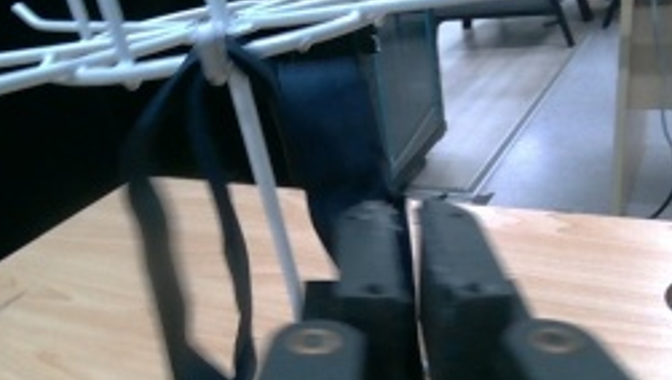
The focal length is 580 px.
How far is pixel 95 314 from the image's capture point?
420 millimetres

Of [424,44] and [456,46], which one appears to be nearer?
[424,44]

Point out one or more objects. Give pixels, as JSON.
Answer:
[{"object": "black bow tie", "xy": [325, 129]}]

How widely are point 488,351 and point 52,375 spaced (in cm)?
36.5

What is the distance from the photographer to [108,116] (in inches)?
54.29

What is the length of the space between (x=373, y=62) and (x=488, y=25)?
2.418 m

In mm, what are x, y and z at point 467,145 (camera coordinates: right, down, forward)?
(482, -160, 2138)

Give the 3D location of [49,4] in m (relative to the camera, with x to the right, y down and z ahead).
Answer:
(-0.584, -0.378, 1.223)

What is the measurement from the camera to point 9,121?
1174mm

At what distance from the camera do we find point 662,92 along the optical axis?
1291mm

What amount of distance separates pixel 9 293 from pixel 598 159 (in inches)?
69.59

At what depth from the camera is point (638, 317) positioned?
0.315 metres

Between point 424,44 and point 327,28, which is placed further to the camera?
point 424,44

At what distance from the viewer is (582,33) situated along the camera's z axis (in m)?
3.108

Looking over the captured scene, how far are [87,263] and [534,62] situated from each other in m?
2.719

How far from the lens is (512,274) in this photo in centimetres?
37.1

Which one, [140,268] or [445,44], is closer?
[140,268]

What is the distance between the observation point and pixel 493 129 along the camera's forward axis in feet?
7.281
